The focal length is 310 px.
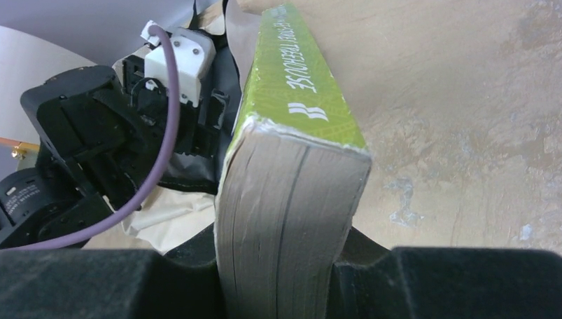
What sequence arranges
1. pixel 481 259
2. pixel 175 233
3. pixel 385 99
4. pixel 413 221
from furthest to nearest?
pixel 175 233
pixel 385 99
pixel 413 221
pixel 481 259

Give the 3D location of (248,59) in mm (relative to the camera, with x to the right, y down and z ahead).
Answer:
(-48, -146, 450)

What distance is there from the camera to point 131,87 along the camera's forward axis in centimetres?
34.6

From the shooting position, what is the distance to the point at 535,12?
12.49 inches

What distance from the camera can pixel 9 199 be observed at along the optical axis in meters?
0.24

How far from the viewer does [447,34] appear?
0.36 m

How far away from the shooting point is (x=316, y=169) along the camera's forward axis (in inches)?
2.43

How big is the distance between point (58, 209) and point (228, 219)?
23.7 cm

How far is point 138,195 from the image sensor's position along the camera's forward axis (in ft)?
0.86

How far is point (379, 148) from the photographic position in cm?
37.2

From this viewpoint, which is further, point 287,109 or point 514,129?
point 514,129

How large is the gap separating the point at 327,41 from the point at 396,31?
0.309 ft

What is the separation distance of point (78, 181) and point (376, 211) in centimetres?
30.4

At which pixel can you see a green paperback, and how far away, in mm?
(294, 96), 81 mm

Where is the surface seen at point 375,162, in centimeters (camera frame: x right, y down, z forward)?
(11.6, 0.4, 37.1)

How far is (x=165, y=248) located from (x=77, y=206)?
0.858 feet

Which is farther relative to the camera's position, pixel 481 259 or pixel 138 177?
pixel 138 177

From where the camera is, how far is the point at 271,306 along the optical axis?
2.80 inches
